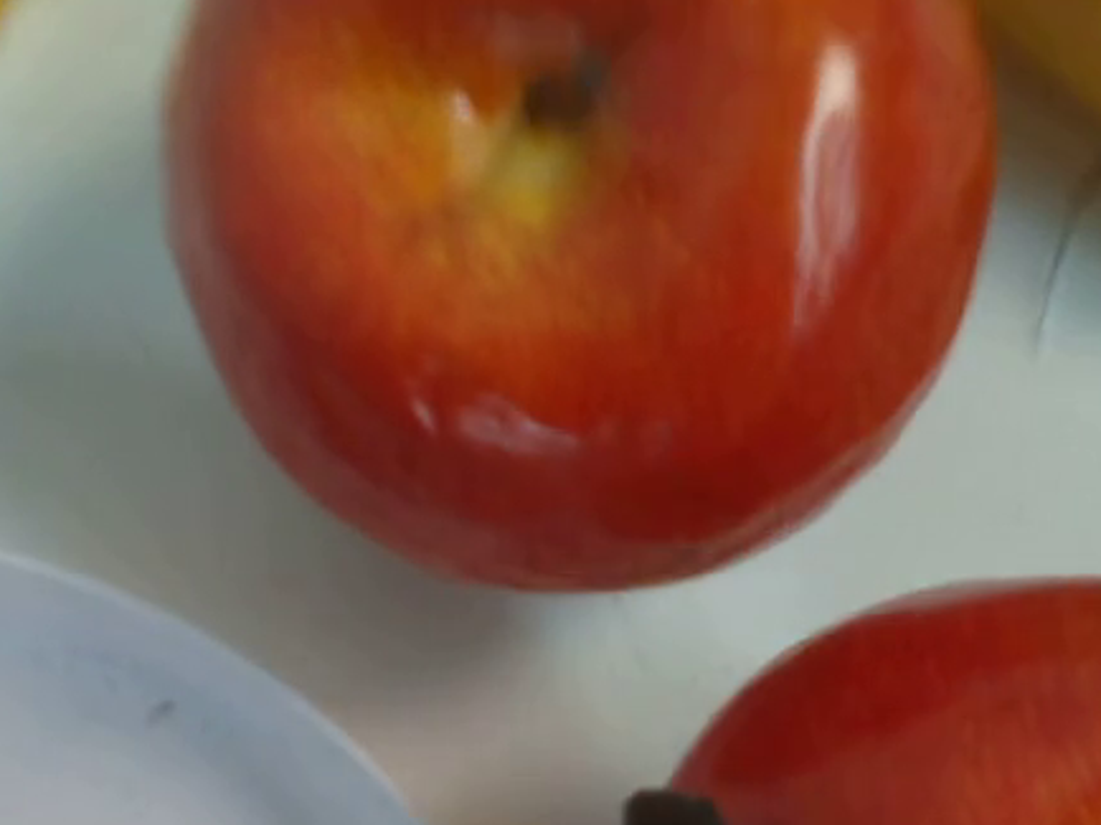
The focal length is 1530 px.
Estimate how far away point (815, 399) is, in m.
0.138
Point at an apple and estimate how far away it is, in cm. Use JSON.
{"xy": [577, 262], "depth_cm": 13.1}
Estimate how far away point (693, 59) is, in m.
0.129
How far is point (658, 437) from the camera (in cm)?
13.6
